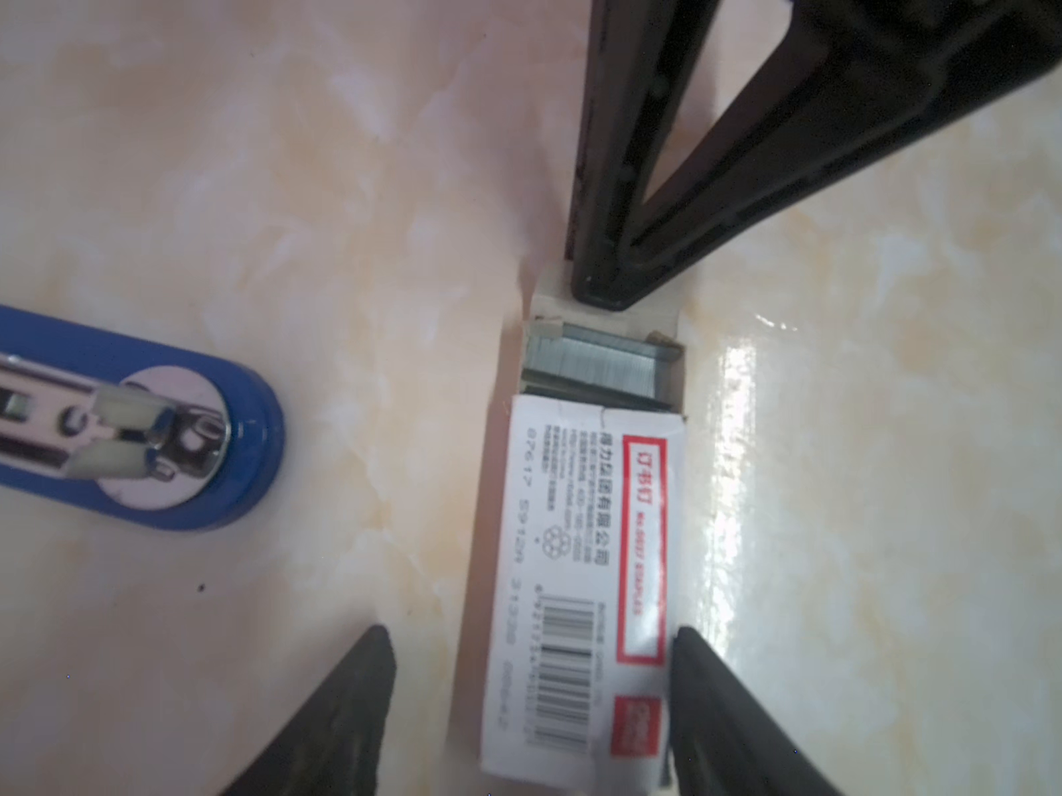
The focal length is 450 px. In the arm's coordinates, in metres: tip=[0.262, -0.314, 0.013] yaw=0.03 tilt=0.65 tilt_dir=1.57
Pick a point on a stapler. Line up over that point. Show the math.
Stapler: pixel (254, 426)
Going straight down, the gripper lands at: (525, 655)
Gap right in the image ≈ -0.061 m
Gap up in the image ≈ 0.045 m
Image right, in the arm's axes = (cos(yaw), sin(yaw)) = (cos(0.03), sin(0.03)) = (1.000, 0.030)
Image up, in the arm's axes = (-sin(yaw), cos(yaw)) = (-0.030, 1.000)
Move = gap right * image right + gap up * image up = -0.061 * (1.000, 0.030) + 0.045 * (-0.030, 1.000) = (-0.062, 0.043) m
Target = tip + move = (0.262, -0.314) + (-0.062, 0.043) = (0.200, -0.271) m
Length of the move = sqrt((-0.062)^2 + 0.043^2) = 0.075 m
Lined up before moving (within 0.02 m)? 0.075 >= 0.02, so no
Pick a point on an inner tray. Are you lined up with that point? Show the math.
Inner tray: pixel (546, 306)
Going straight down, the gripper lands at: (525, 655)
Gap right in the image ≈ 0.005 m
Gap up in the image ≈ 0.075 m
Image right, in the arm's axes = (cos(yaw), sin(yaw)) = (cos(0.03), sin(0.03)) = (1.000, 0.030)
Image up, in the arm's axes = (-sin(yaw), cos(yaw)) = (-0.030, 1.000)
Move = gap right * image right + gap up * image up = 0.005 * (1.000, 0.030) + 0.075 * (-0.030, 1.000) = (0.003, 0.075) m
Target = tip + move = (0.262, -0.314) + (0.003, 0.075) = (0.265, -0.239) m
Length of the move = sqrt(0.003^2 + 0.075^2) = 0.075 m
Lined up (within 0.02 m)? 0.075 >= 0.02, so no
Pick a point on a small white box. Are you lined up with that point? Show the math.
Small white box: pixel (583, 565)
Going straight down, the gripper lands at: (525, 655)
Gap right in the image ≈ 0.012 m
Gap up in the image ≈ 0.017 m
Image right, in the arm's axes = (cos(yaw), sin(yaw)) = (cos(0.03), sin(0.03)) = (1.000, 0.030)
Image up, in the arm's axes = (-sin(yaw), cos(yaw)) = (-0.030, 1.000)
Move = gap right * image right + gap up * image up = 0.012 * (1.000, 0.030) + 0.017 * (-0.030, 1.000) = (0.011, 0.017) m
Target = tip + move = (0.262, -0.314) + (0.011, 0.017) = (0.273, -0.297) m
Length of the move = sqrt(0.011^2 + 0.017^2) = 0.02025 m
Lined up (within 0.02 m)? 0.02025 >= 0.02, so no
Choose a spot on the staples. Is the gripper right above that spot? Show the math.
Staples: pixel (589, 363)
Going straight down, the gripper lands at: (525, 655)
Gap right in the image ≈ 0.016 m
Gap up in the image ≈ 0.061 m
Image right, in the arm's axes = (cos(yaw), sin(yaw)) = (cos(0.03), sin(0.03)) = (1.000, 0.030)
Image up, in the arm's axes = (-sin(yaw), cos(yaw)) = (-0.030, 1.000)
Move = gap right * image right + gap up * image up = 0.016 * (1.000, 0.030) + 0.061 * (-0.030, 1.000) = (0.014, 0.061) m
Target = tip + move = (0.262, -0.314) + (0.014, 0.061) = (0.276, -0.253) m
Length of the move = sqrt(0.014^2 + 0.061^2) = 0.063 m
Lined up (within 0.02 m)? 0.063 >= 0.02, so no
